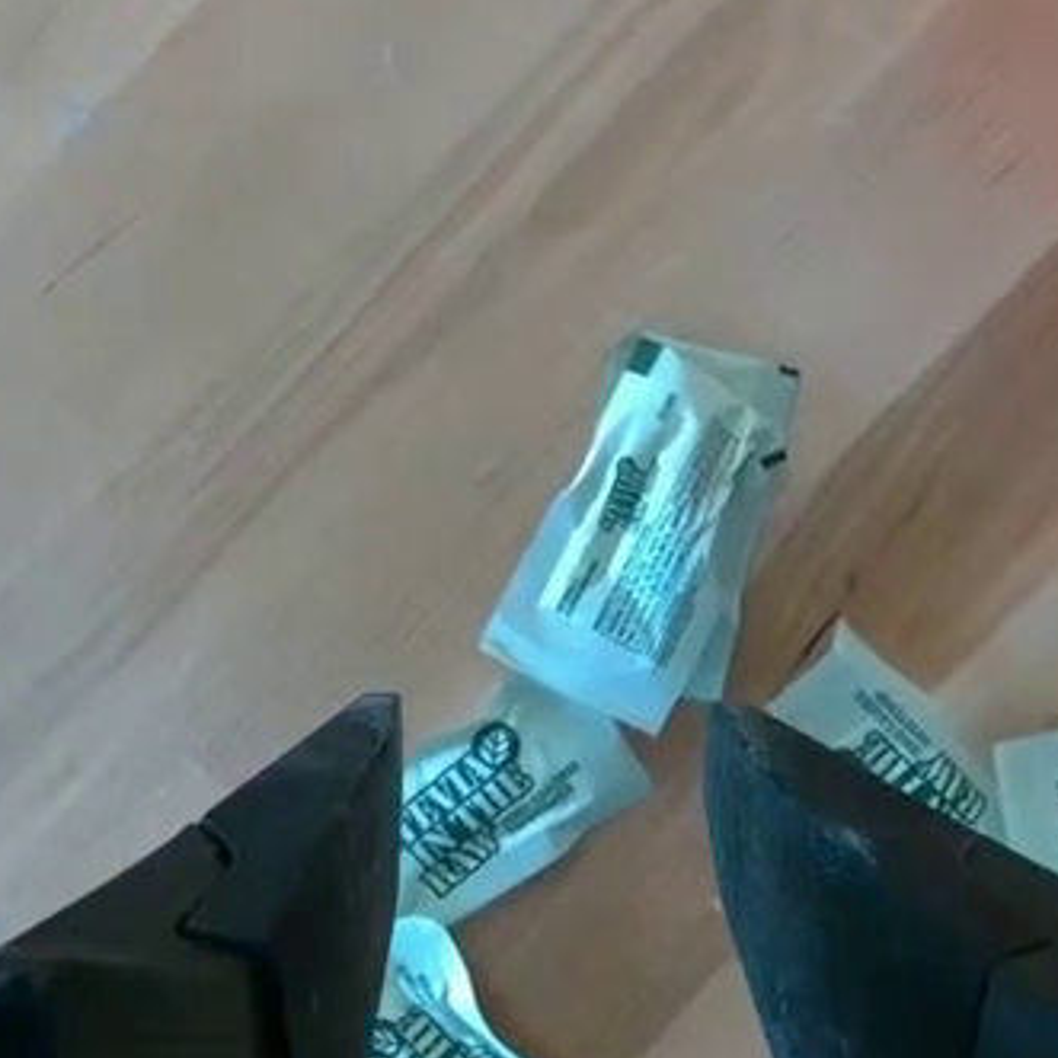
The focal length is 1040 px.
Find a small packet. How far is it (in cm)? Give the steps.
Location: (519, 778)
Edges: (448, 736), (544, 868)
Apparent span = sqrt((544 - 448)^2 + (868 - 736)^2) = 163 px
Physical span ≈ 3.0 cm
Distance from the camera = focal length * physical span / apparent span = 1040 * 3.0 / 163 = 19.1 cm
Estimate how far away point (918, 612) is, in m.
0.19
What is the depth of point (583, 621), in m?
0.18
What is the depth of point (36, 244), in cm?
18.1
